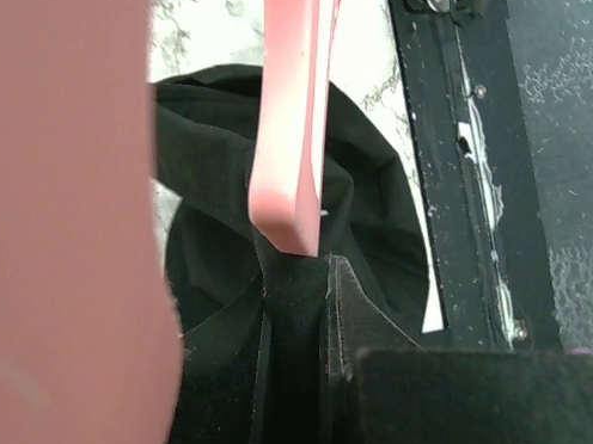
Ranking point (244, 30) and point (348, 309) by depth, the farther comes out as point (244, 30).
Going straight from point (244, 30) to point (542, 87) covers 12 inches.
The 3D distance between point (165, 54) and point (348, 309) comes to 14 inches.
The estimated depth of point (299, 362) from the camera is 4 inches.
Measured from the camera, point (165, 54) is 15 inches away.
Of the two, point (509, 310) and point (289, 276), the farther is point (509, 310).
